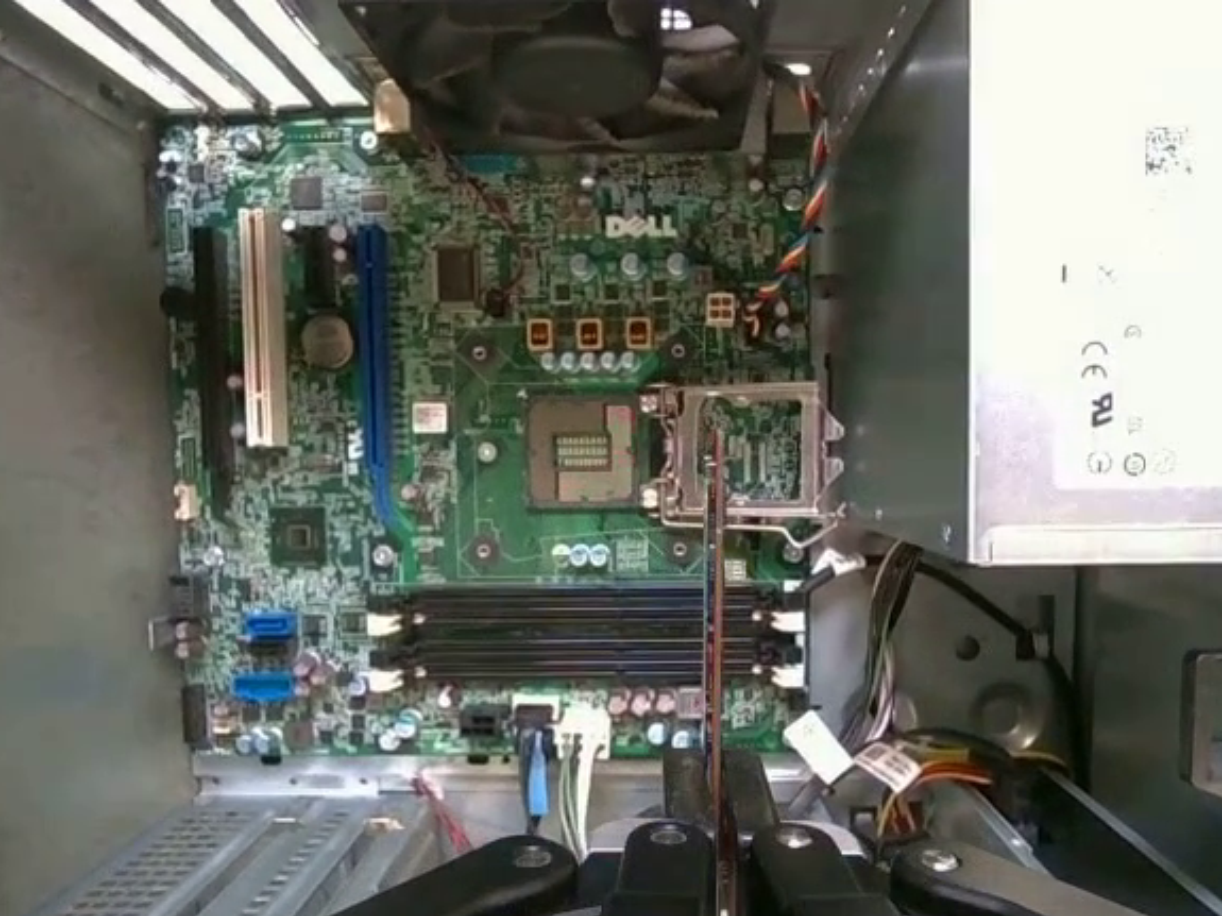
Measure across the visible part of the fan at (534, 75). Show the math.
Physical size ≈ 9.1 cm
Edges: (392, 75), (757, 75)
Size in the image = 757 − 392 = 365 px
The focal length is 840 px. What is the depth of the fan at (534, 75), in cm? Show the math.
Depth = focal length × physical size / size in the image = 840 × 9.1 / 365 = 20.9 cm
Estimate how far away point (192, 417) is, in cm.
32.0
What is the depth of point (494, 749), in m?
0.328
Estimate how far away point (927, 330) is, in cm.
20.4
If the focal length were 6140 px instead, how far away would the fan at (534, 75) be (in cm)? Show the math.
Depth = focal length × physical size / size in the image = 6140 × 9.1 / 365 = 153.1 cm
